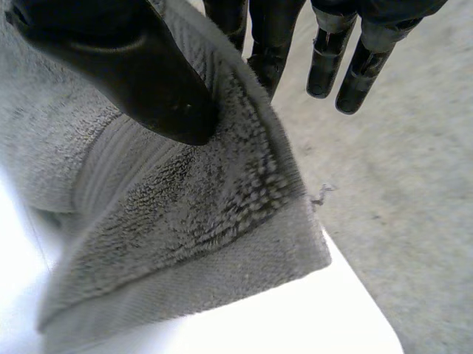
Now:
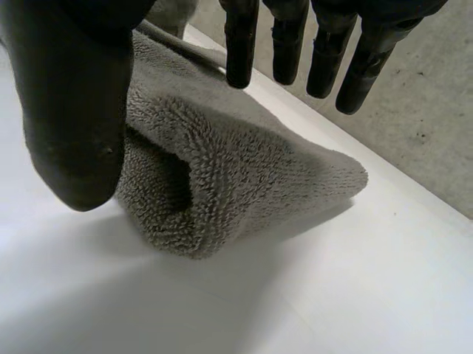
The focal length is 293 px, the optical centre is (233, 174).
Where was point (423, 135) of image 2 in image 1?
[308, 148]
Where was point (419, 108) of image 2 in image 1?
[311, 124]
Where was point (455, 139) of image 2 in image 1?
[329, 158]
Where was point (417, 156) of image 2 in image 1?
[300, 164]
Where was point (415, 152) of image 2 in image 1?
[300, 160]
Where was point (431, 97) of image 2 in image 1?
[321, 118]
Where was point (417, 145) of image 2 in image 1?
[303, 155]
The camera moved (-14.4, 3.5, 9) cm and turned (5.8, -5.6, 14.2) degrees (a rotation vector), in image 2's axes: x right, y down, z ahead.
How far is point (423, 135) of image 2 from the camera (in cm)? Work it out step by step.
Same point in image 1: (308, 148)
Lens distortion: small
With the camera's turn undone = (308, 148) rotated by (-5.8, 5.6, -14.2) degrees = (333, 156)
Disparity in x = 333 − 423 = -90 px
Pixels from centre = 333 − 233 = 100 px
Depth = (focal length × move right − pixels from centre × move ahead) ÷ disparity = (293 × (-14.4) − 100 × 9) ÷ (-90) = (-4219.2 − 900) ÷ (-90) = -5119.2 ÷ (-90) = 56.9 cm
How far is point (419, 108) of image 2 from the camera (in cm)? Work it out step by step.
Same point in image 1: (311, 124)
Lens distortion: small
With the camera's turn undone = (311, 124) rotated by (-5.8, 5.6, -14.2) degrees = (329, 132)
Disparity in x = 329 − 419 = -90 px
Pixels from centre = 329 − 233 = 96 px
Depth = (focal length × move right − pixels from centre × move ahead) ÷ disparity = (293 × (-14.4) − 96 × 9) ÷ (-90) = (-4219.2 − 864) ÷ (-90) = -5083.2 ÷ (-90) = 56.5 cm
